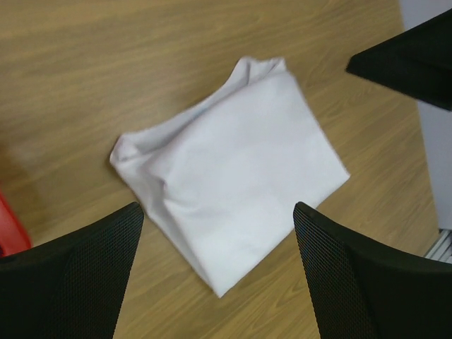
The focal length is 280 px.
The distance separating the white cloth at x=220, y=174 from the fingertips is 149 millimetres.
